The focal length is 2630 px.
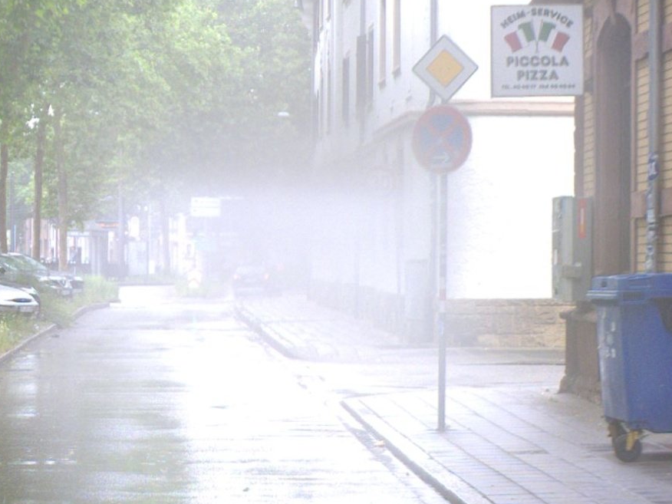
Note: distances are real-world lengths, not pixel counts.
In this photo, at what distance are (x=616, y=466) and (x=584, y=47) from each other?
322 inches

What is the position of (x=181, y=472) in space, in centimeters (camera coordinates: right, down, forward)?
(-132, 187, 2234)

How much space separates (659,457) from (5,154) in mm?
52301

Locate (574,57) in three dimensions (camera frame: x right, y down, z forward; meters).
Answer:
(2.33, -1.90, 25.97)

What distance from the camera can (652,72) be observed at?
25599 mm

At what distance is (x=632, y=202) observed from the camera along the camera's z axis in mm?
25661

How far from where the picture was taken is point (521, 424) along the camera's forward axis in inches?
890

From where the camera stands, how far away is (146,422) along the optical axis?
888 inches

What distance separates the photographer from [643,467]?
18.8 m

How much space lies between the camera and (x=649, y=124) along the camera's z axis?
83.9 feet

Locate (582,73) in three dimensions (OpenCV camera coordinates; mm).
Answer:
(2409, -1738, 25944)

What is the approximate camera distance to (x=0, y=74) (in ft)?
205

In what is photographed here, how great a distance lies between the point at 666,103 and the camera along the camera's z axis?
74.7 ft

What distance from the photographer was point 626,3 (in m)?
25.6
